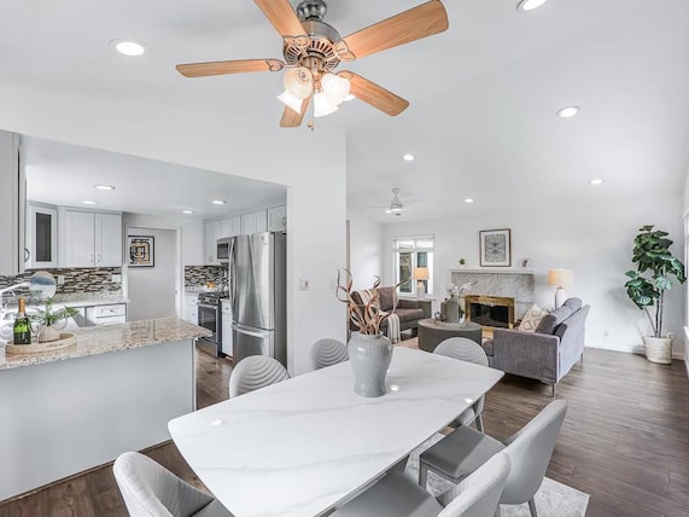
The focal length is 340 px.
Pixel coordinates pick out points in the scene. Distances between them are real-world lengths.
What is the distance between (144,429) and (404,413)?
210cm

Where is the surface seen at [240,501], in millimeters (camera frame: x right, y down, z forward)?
(-282, 659, 924)

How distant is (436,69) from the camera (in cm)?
240

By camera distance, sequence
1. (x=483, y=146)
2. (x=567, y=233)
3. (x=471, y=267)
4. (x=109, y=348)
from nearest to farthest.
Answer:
1. (x=109, y=348)
2. (x=483, y=146)
3. (x=567, y=233)
4. (x=471, y=267)

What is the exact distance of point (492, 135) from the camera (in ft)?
12.5

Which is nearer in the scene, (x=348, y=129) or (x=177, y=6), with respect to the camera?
(x=177, y=6)

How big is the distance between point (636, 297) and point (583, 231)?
1.29 m

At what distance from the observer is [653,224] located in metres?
4.98

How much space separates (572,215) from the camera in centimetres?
565

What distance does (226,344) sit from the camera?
184 inches

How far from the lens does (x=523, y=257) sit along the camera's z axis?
20.3 feet

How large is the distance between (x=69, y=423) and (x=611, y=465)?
3.61 m

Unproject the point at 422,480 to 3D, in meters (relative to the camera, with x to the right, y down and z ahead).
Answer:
(0.40, 1.12, 1.74)

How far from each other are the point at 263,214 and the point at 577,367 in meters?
4.52

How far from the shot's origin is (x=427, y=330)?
4514 mm

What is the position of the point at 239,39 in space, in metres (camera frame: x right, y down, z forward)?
(-0.55, -1.15, 1.79)

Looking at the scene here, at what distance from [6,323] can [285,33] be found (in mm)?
3209

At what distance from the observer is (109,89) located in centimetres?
205

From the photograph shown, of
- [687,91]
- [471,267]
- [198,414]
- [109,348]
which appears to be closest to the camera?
[198,414]

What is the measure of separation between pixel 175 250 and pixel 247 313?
2855 mm

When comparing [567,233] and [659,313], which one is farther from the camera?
[567,233]

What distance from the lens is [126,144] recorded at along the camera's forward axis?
2223 millimetres

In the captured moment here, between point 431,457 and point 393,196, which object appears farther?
point 393,196
